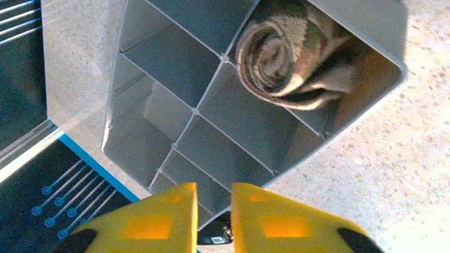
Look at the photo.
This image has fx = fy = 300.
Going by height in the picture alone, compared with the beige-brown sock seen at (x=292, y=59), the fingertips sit lower.
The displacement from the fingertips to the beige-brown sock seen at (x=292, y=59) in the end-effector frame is 4 cm to the right, 2 cm up and 7 cm forward.
